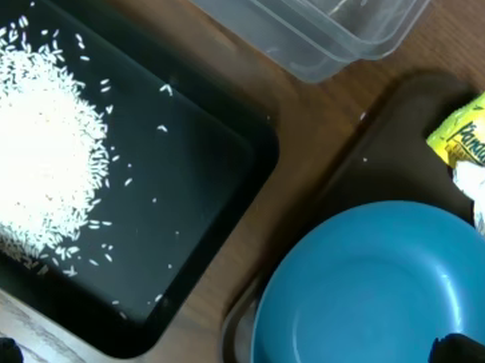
1. I want a half-size crop that includes the blue plate seen at x=392, y=279. Which half do I discard, left or right?
left
2. Is a left pan the correct fix for the blue plate seen at x=392, y=279 being off-centre?
no
